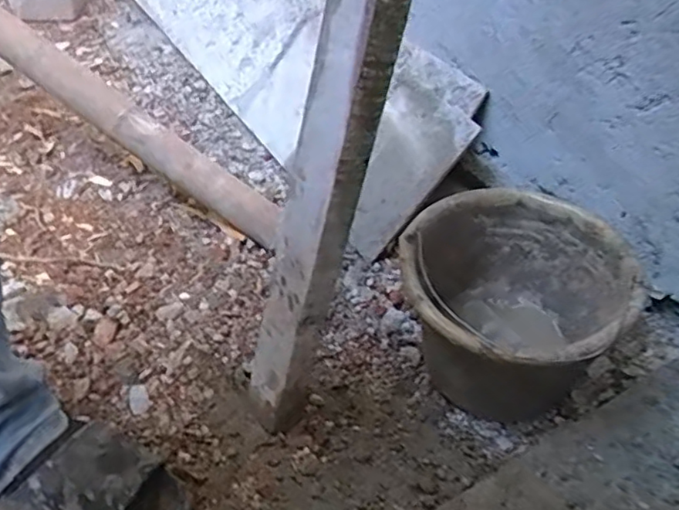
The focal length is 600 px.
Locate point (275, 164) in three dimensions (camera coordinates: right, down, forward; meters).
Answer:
(-0.118, -0.168, 1.107)

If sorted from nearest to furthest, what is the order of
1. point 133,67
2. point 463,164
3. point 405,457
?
point 405,457
point 463,164
point 133,67

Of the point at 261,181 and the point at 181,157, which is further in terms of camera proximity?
the point at 261,181

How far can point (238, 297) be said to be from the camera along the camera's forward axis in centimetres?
85.3

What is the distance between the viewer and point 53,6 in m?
1.585

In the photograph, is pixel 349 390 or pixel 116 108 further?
pixel 116 108

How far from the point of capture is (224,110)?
1.239m

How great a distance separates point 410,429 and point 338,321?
19.4 centimetres

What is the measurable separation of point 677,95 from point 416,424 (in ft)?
1.497

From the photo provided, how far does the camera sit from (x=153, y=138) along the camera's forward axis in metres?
0.908

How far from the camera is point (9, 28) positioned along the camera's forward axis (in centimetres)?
90.8

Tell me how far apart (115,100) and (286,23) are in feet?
1.377

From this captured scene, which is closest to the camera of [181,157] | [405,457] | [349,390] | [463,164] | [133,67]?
[405,457]

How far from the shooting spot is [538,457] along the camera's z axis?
614 mm

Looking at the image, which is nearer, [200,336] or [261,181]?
[200,336]

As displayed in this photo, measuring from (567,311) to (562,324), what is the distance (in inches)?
0.73

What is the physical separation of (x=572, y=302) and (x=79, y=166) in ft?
2.850

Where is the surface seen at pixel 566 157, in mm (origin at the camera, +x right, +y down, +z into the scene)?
(302, -130, 816)

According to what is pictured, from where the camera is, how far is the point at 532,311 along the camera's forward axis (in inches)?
30.53

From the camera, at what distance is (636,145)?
0.720 meters

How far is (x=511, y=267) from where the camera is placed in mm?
773

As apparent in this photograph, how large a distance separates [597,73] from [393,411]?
0.473 meters

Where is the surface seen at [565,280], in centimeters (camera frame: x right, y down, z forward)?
(27.4, 3.1, 74.2)
